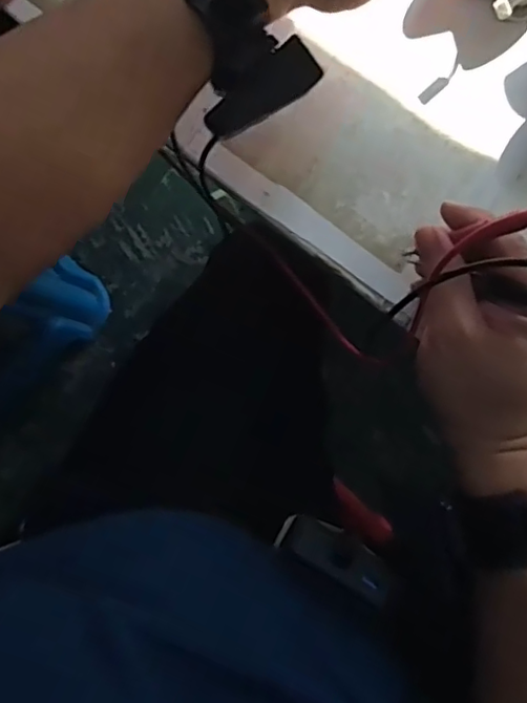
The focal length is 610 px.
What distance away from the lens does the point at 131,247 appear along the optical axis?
1.19m

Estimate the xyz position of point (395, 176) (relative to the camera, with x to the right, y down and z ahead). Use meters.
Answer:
(0.092, -0.124, 0.401)

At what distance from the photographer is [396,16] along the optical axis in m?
0.41

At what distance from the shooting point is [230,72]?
314 mm

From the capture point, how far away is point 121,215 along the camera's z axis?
118.5 centimetres

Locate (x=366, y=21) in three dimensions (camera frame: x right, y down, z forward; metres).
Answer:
(0.076, -0.243, 0.409)

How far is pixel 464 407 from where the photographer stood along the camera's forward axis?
1.044 feet

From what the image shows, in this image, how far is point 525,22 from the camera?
397mm

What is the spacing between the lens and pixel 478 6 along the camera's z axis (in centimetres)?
40.3

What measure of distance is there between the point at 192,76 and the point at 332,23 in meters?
0.17

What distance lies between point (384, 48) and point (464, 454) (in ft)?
0.94

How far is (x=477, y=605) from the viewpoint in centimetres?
36.2

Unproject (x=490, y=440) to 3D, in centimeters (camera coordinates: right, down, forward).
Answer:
(12.0, 4.3, 32.1)

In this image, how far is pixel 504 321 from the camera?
0.31 m
